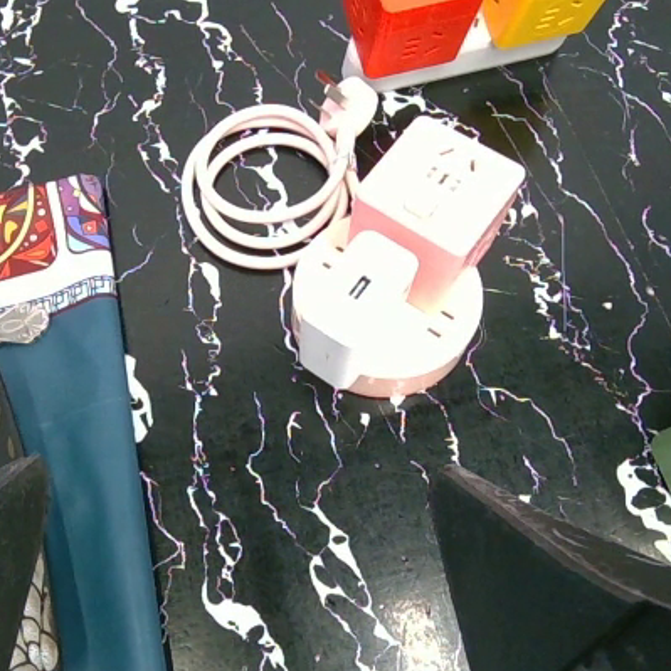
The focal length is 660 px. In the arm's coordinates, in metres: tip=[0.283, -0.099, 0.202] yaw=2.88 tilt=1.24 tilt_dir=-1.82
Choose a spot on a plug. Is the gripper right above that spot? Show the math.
Plug: pixel (441, 190)
Where the gripper would land: (265, 568)
Error right in the picture ~ 0.082 m
Error up in the picture ~ 0.157 m
Picture right, in the arm's axes = (cos(yaw), sin(yaw)) = (cos(2.88), sin(2.88)) = (-0.966, 0.259)
Picture up, in the arm's axes = (-sin(yaw), cos(yaw)) = (-0.259, -0.966)
Move = error right * picture right + error up * picture up = 0.082 * (-0.966, 0.259) + 0.157 * (-0.259, -0.966) = (-0.120, -0.130) m
Goal = tip + move = (0.283, -0.099) + (-0.120, -0.130) = (0.163, -0.229) m
Distance to move = sqrt((-0.120)**2 + (-0.130)**2) = 0.177 m
Lined up (within 0.02 m)? 0.177 >= 0.02, so no
